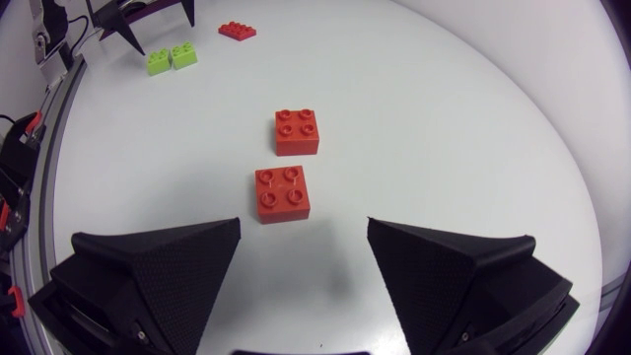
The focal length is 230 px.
The photo places point (362, 61) at a depth of 26.8 cm.
The photo places point (468, 212) at a depth of 15.8 cm.
The camera's distance to point (280, 85) comes out to 22.5 cm.
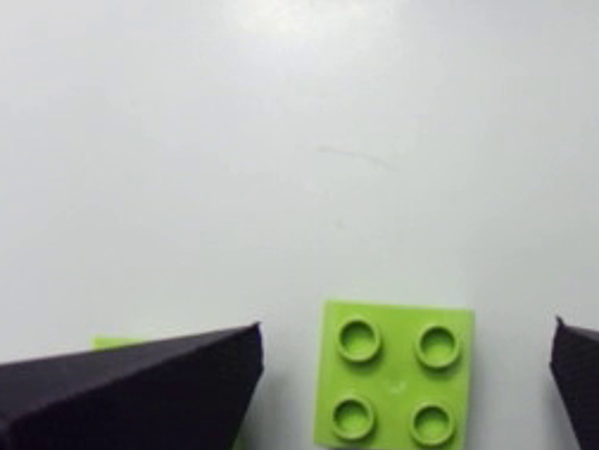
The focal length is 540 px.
The photo places point (136, 401) at a depth of 7.4 cm.
The photo places point (215, 389) at a depth of 9.8 cm.
The camera's distance to point (474, 144) comes out to 13.2 cm.
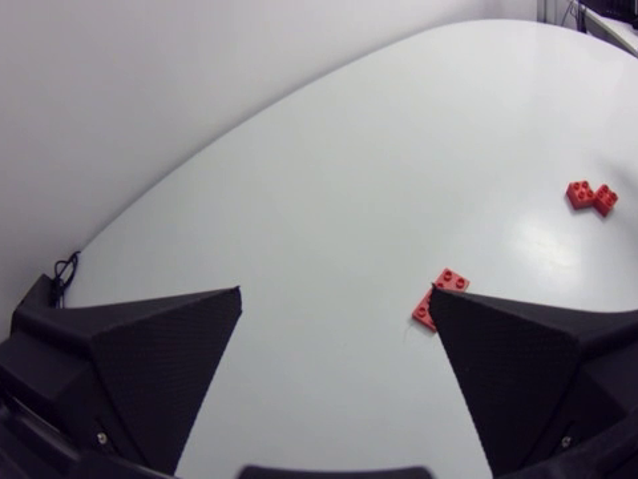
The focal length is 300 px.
The photo places point (411, 225) at a depth of 35.3 cm.
The photo places point (519, 27) at a depth of 56.8 cm.
The camera's distance to point (201, 338) comes out to 7.8 cm.
